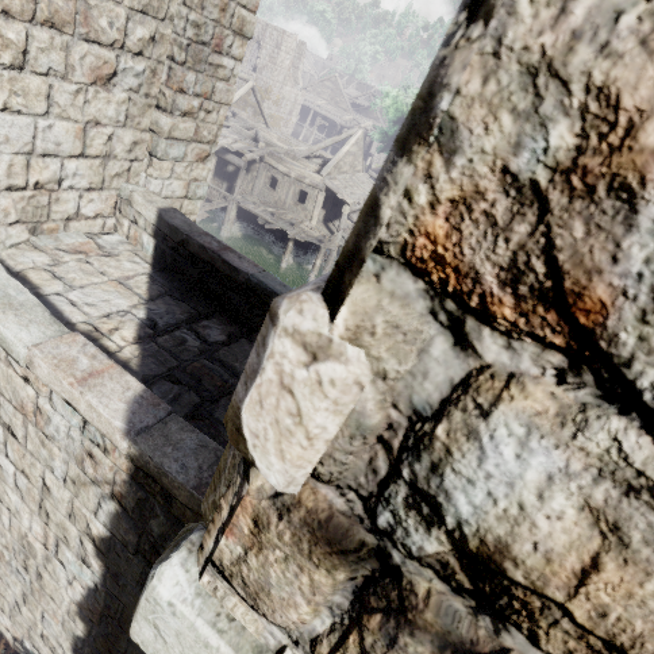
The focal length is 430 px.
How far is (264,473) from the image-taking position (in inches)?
30.8

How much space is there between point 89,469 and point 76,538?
3.52ft

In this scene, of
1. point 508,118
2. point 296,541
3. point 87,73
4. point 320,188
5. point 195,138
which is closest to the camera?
point 508,118

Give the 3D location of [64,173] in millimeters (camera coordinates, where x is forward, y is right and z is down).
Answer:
(5807, -3645, -2112)

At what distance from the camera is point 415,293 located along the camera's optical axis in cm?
59

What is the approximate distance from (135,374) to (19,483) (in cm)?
158

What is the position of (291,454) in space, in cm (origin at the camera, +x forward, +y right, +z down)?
(74, -6, 22)

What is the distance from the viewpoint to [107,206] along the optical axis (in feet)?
22.0

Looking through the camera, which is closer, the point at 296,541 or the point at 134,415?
the point at 296,541

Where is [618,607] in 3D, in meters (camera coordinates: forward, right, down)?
(0.59, 0.38, 0.37)

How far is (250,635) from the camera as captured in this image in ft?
3.17

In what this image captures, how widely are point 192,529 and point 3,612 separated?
7.13m

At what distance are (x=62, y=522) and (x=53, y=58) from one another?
16.9 feet

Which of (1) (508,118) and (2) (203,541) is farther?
(2) (203,541)

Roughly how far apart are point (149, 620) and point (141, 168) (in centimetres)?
717

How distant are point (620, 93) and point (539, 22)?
107mm

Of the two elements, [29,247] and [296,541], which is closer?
[296,541]

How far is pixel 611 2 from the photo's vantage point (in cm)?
44

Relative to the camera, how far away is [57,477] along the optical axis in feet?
12.5

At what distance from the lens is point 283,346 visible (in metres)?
0.69

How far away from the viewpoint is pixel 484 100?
0.50 metres

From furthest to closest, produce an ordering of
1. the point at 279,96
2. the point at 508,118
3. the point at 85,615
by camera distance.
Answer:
1. the point at 279,96
2. the point at 85,615
3. the point at 508,118

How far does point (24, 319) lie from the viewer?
3.61 meters
